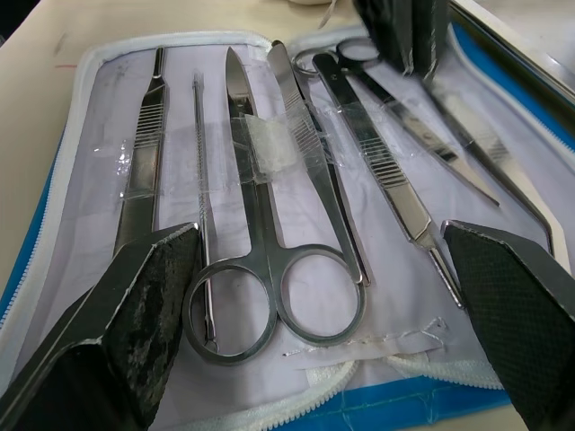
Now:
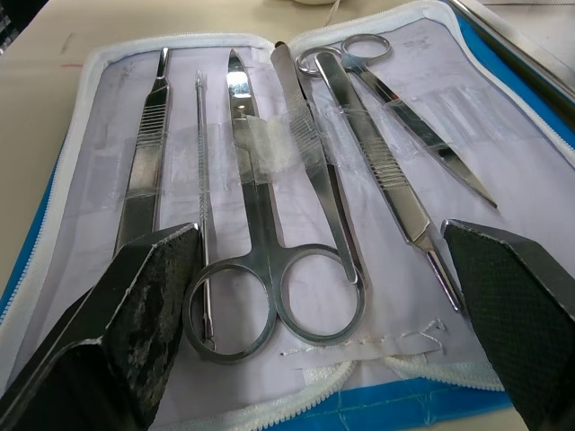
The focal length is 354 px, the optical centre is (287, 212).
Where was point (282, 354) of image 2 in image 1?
[285, 354]
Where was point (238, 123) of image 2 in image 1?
[236, 122]
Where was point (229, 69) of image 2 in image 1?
[226, 68]
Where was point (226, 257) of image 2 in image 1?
[227, 257]
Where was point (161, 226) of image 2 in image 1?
[160, 227]
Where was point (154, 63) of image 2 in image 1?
[150, 61]
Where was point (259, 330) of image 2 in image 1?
[260, 331]
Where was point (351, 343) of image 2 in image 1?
[354, 343]
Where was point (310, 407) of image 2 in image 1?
[314, 407]
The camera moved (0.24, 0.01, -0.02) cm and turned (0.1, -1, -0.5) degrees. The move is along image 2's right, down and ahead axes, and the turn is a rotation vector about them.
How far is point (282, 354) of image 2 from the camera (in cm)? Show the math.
Match in image 1: (285, 354)
Lens distortion: small
Corrected for the turn = (285, 354) rotated by (-0.1, 1, 0.5) degrees = (290, 355)
Shift in x = 290 − 282 = 8 px, too small to triangulate
Depth ≈ 8.7 cm
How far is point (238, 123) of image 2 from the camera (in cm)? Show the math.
Match in image 1: (236, 122)
Lens distortion: small
Corrected for the turn = (236, 122) rotated by (-0.1, 1, 0.5) degrees = (243, 122)
Shift in x = 243 − 238 = 5 px, too small to triangulate
Depth ≈ 13.7 cm
